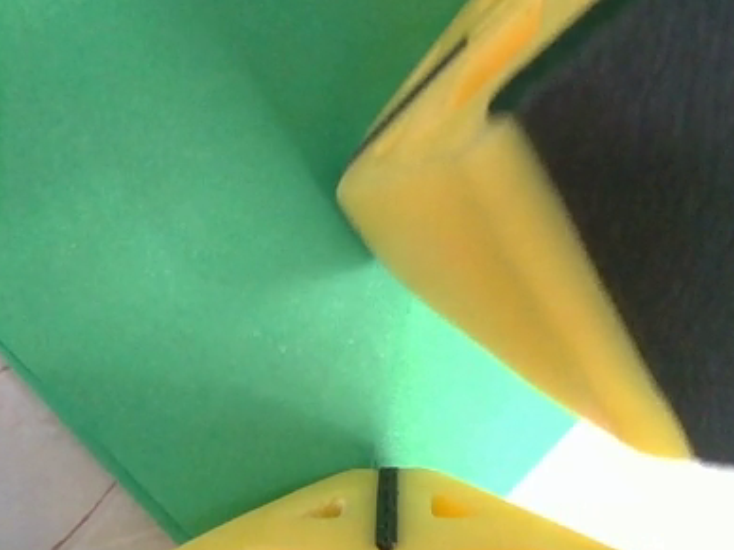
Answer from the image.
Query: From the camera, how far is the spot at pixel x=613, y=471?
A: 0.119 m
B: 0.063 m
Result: A
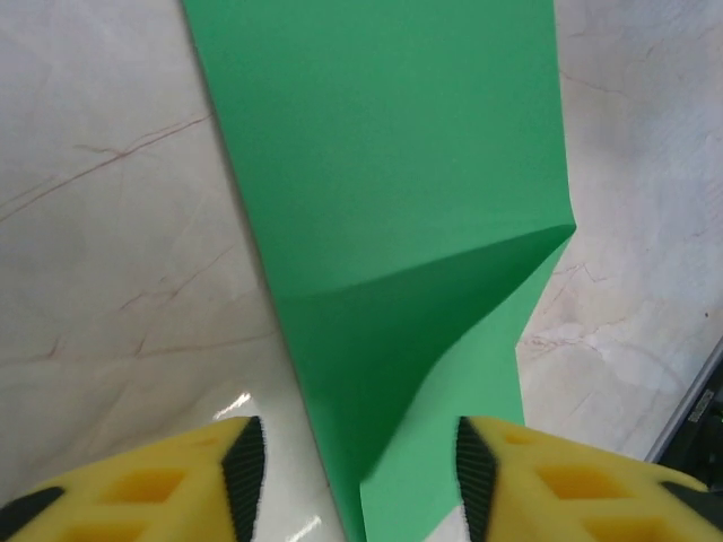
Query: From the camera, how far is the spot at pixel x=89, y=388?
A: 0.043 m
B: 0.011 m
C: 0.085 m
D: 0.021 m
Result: C
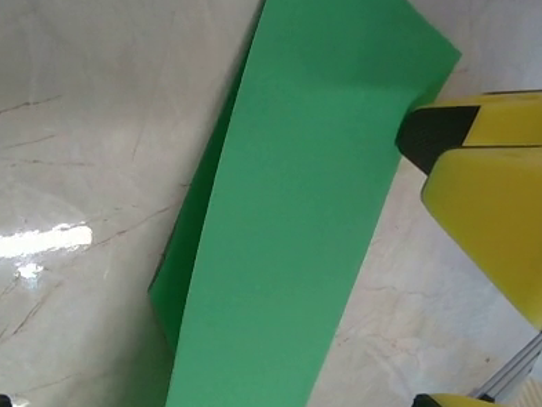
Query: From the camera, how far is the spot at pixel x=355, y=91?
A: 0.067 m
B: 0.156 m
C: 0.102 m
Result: B
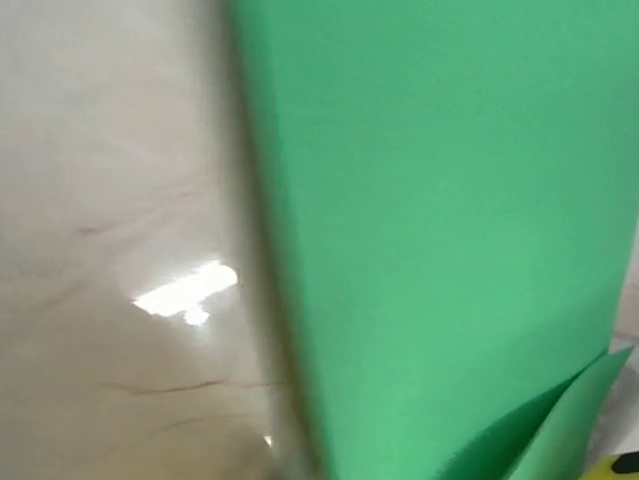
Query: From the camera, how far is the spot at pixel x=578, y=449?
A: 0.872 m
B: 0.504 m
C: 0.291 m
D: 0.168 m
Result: D
